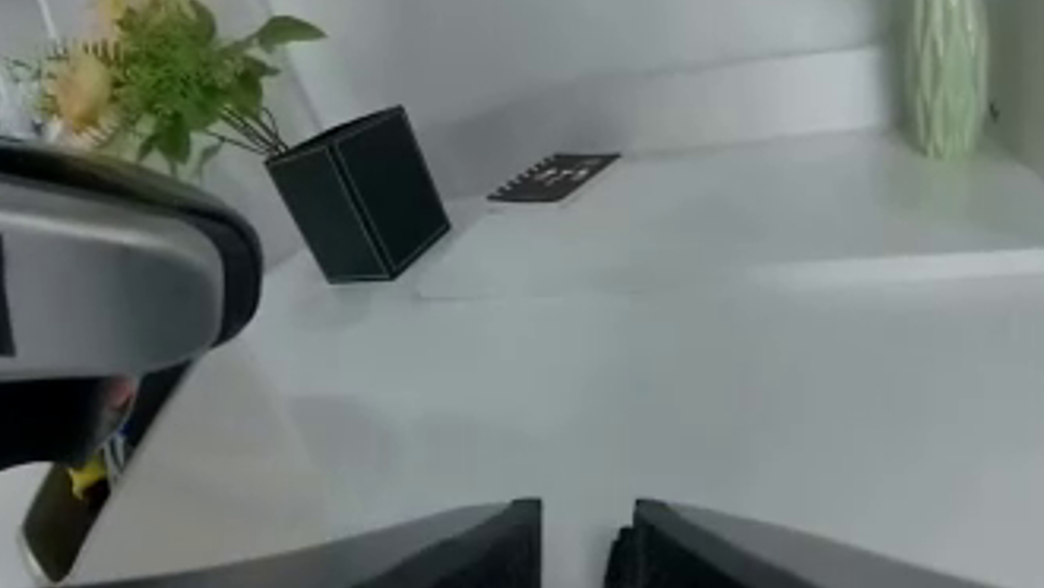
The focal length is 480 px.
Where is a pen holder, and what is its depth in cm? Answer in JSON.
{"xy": [359, 194], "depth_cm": 33.4}
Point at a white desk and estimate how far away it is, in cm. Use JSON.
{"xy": [893, 377], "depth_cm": 16.8}
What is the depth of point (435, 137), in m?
0.496
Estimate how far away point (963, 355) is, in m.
0.165
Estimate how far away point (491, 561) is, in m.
0.078
